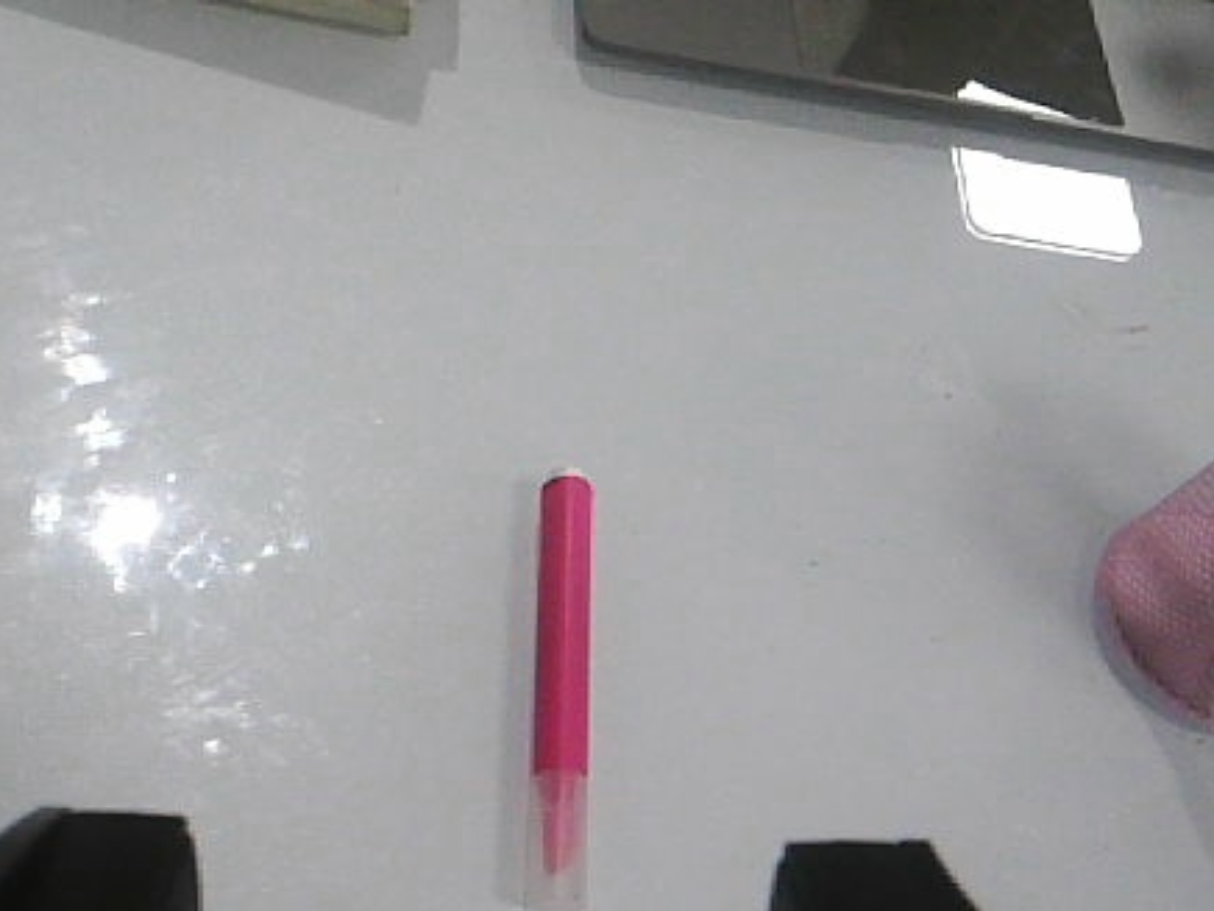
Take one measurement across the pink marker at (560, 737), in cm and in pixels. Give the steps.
Actual size ≈ 12.6 cm
Opposite edges: (556, 907), (567, 472)
Size in pixels = √((567 − 556)² + (907 − 472)²) = 435 px
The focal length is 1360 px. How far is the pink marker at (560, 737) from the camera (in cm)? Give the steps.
Distance = focal length × actual size / size in pixels = 1360 × 12.6 / 435 = 39.4 cm
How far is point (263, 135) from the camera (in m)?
0.46
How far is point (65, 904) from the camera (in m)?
0.10
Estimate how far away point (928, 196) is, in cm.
51.3
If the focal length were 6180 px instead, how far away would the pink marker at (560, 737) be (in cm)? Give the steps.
Distance = focal length × actual size / size in pixels = 6180 × 12.6 / 435 = 179.0 cm
